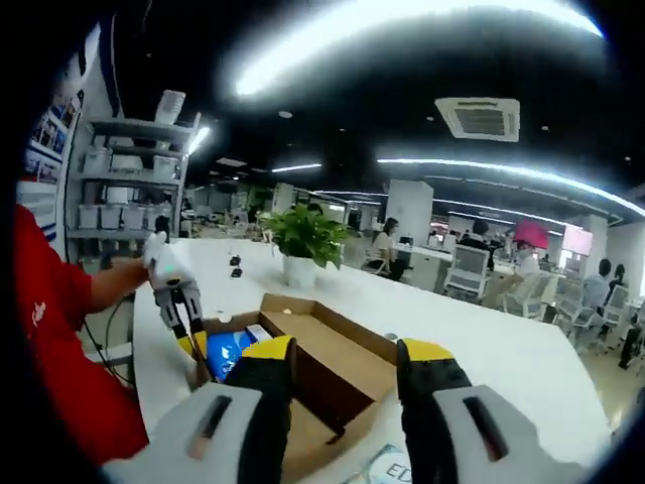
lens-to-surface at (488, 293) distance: 2.32 metres
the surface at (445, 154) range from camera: 3.04 metres
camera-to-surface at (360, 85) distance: 1.93 metres
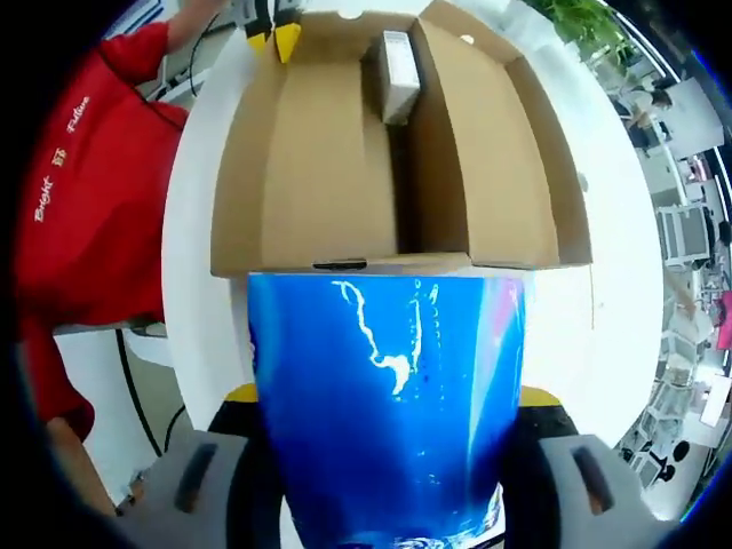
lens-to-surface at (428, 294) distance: 0.07 metres
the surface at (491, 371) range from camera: 0.07 metres
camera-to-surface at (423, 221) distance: 0.21 metres
